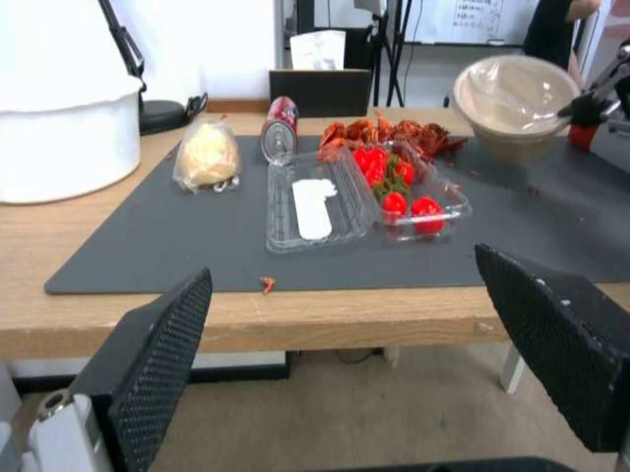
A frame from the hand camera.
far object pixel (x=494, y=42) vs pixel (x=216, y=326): pixel (x=494, y=42)
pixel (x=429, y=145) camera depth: 52.1 cm
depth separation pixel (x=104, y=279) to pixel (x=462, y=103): 20.5 cm
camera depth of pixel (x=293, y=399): 112.3 cm
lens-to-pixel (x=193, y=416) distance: 106.8 cm
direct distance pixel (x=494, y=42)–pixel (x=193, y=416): 285.5 cm
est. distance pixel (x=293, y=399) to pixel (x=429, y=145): 84.9 cm
